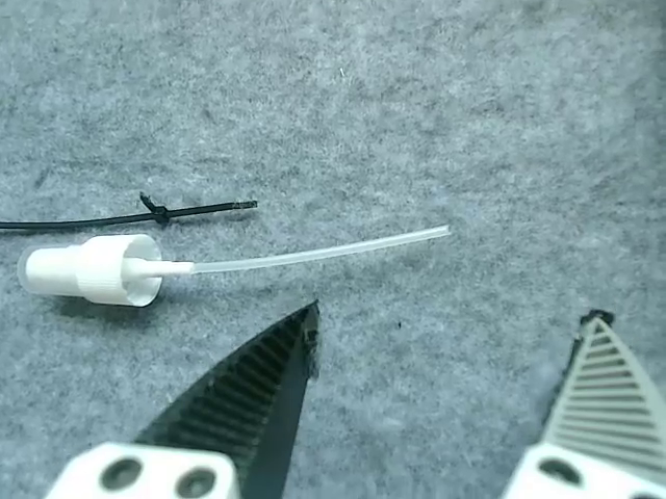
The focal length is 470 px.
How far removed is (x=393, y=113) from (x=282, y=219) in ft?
0.171

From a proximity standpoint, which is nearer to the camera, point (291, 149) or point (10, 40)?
point (291, 149)

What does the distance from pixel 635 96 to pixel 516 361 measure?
0.305 ft

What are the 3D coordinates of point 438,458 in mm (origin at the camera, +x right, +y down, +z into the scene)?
(31, 61, 138)

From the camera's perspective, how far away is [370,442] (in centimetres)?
14.1

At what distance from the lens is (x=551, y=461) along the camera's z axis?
0.234 ft

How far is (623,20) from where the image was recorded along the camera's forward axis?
0.155 m

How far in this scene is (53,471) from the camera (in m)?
0.152

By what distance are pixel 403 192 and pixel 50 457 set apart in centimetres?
14.4

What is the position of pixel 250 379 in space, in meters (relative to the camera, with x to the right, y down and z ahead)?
(-0.018, 0.029, 0.103)

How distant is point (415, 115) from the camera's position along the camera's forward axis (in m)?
0.159

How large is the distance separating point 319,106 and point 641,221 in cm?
10.9

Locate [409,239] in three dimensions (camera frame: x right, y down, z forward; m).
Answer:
(0.024, -0.003, 0.150)

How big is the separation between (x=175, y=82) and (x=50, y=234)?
71 millimetres

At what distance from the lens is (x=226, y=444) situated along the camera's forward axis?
3.36 inches

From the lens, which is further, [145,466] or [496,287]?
[496,287]

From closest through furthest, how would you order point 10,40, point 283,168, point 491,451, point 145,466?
point 145,466
point 491,451
point 283,168
point 10,40

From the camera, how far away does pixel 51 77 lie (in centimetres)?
18.1

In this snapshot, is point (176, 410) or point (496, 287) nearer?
point (176, 410)

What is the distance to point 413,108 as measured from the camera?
159mm

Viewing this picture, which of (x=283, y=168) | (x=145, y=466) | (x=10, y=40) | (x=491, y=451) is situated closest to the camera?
(x=145, y=466)

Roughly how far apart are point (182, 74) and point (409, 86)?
0.083 metres

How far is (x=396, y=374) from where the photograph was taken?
143mm
